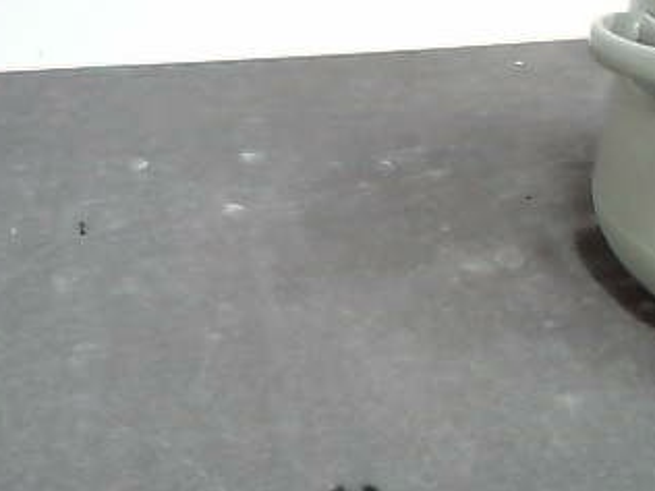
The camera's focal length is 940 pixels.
Need to know the nearer one: the spot at (299, 110) or the spot at (197, 293). spot at (197, 293)
What's the distance from my viewpoint to the spot at (376, 280)? Answer in mm. Just the number. 429
Given the spot at (320, 17) and the spot at (264, 243), return the one closer to the camera. spot at (264, 243)
Relative to the camera, is the spot at (239, 11) nearer than the spot at (291, 371)? no
Please determine how far apart the spot at (197, 293) and the spot at (376, 280) are. Answer in mm. Just the number. 81
Any idea how far the spot at (291, 371) is from the spot at (320, 17)? Answer in mm. Just the number. 445
